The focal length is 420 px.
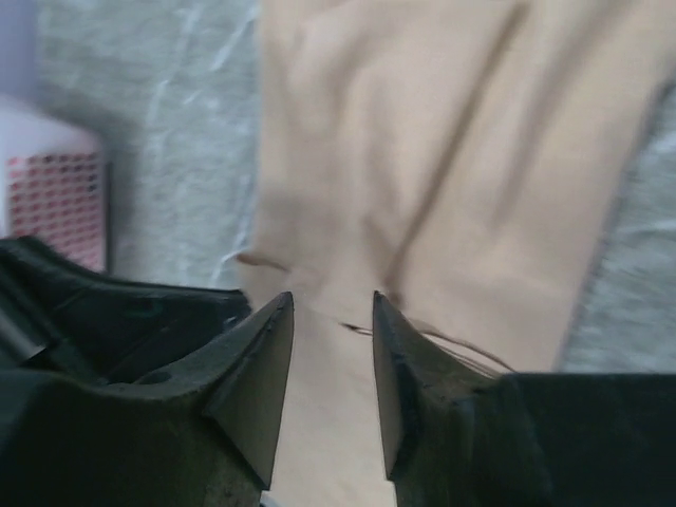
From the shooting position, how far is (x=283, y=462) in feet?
1.166

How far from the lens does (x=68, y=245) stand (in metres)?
0.404

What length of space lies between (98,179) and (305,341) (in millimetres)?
278

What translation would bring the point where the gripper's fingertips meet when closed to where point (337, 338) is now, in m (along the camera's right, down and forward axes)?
(-0.001, 0.043, 0.146)

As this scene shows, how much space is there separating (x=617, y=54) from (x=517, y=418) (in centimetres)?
20.2

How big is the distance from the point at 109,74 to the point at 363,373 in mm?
367

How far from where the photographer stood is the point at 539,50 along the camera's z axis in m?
0.192

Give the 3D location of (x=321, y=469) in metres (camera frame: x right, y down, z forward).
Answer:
(-0.020, 0.174, 0.330)

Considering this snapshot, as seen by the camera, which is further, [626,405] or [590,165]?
[590,165]

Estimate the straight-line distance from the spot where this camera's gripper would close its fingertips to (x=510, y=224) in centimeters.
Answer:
11.6

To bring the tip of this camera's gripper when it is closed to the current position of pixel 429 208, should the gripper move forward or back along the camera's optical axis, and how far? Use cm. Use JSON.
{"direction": "forward", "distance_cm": 8.8}

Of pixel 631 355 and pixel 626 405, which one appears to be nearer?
pixel 626 405

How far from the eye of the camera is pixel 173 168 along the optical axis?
1.200 feet

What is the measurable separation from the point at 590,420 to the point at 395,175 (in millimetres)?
222

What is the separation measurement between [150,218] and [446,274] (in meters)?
0.300

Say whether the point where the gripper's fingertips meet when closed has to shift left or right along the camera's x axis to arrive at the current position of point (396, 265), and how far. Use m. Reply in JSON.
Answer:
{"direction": "right", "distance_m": 0.036}

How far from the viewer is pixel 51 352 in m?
0.186

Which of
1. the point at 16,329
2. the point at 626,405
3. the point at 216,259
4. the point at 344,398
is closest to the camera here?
the point at 626,405

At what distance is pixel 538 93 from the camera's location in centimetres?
19.5

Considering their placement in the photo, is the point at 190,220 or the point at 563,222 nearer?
the point at 563,222

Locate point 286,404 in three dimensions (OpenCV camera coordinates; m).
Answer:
(-0.049, 0.125, 0.339)

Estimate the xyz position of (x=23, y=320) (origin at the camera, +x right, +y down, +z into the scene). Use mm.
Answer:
(-141, 30, 180)

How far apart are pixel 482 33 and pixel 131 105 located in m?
0.325

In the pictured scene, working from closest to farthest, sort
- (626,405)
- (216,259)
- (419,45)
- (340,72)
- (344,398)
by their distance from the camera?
(626,405) → (419,45) → (340,72) → (344,398) → (216,259)

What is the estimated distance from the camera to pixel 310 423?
1.075 ft

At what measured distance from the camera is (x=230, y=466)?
0.235 ft

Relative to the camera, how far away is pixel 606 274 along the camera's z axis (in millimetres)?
193
